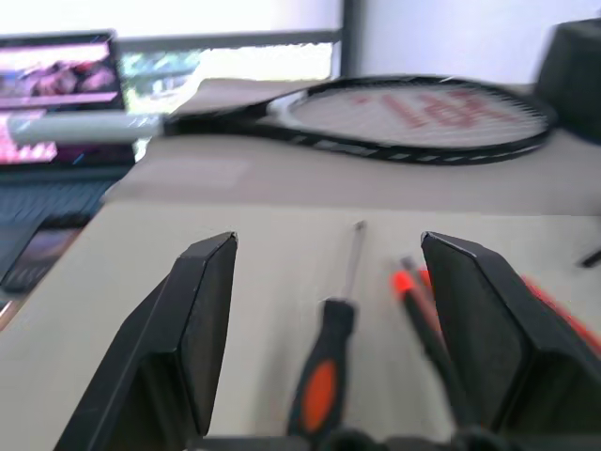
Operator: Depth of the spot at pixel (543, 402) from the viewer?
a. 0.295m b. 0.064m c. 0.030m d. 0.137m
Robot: b
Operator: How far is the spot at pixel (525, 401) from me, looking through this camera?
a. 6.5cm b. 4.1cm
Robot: a
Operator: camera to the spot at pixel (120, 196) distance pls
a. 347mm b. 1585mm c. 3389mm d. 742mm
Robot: a
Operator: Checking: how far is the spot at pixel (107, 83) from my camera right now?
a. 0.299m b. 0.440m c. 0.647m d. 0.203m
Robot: c
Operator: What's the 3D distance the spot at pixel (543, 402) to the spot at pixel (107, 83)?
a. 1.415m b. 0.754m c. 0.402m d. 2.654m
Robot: b
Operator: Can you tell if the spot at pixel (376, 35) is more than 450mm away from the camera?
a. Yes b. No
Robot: a
